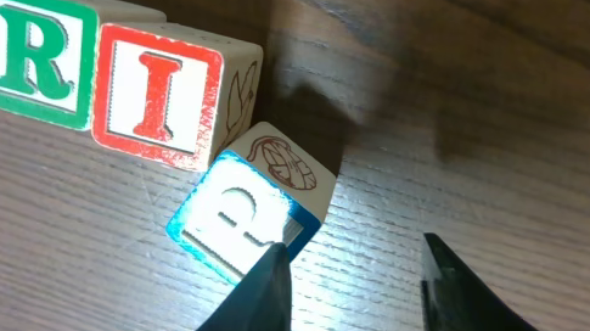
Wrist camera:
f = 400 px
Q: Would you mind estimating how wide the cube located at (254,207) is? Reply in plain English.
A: My estimate is 2.9 centimetres.
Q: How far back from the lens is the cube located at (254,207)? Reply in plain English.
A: About 9.5 centimetres.
